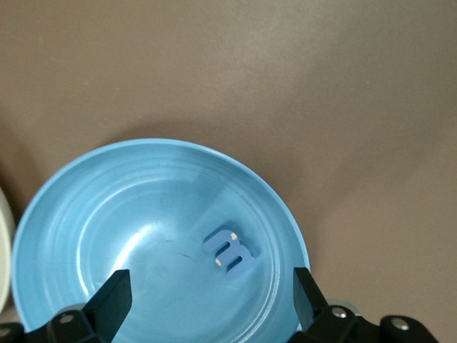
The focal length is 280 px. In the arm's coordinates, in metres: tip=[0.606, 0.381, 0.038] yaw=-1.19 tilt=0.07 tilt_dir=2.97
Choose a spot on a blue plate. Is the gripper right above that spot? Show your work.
Blue plate: at (210, 244)
Where the gripper would land: (215, 249)
Gap right in the picture: about -0.004 m
Gap up in the picture: about 0.004 m
Picture right, in the arm's axes = (cos(yaw), sin(yaw)) = (cos(-1.19), sin(-1.19)) = (0.372, -0.928)
Picture up, in the arm's axes = (-sin(yaw), cos(yaw)) = (0.928, 0.372)
Move = gap right * picture right + gap up * picture up = -0.004 * (0.372, -0.928) + 0.004 * (0.928, 0.372) = (0.002, 0.005) m
Goal = tip + move = (0.606, 0.381) + (0.002, 0.005) = (0.608, 0.386) m
Length of the move = sqrt(0.002^2 + 0.005^2) = 0.005 m
Lined up (within 0.02 m)? 0.005 < 0.02, so yes
